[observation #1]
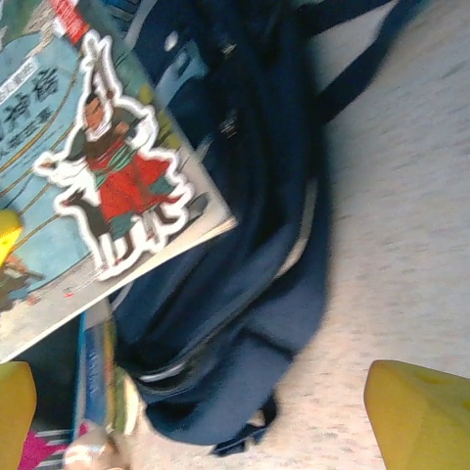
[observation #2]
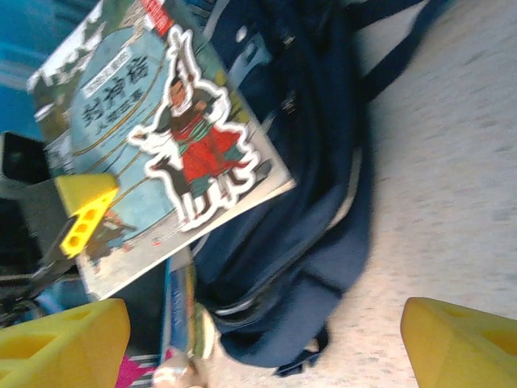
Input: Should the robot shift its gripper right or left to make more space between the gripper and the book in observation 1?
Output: right
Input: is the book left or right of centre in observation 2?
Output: left
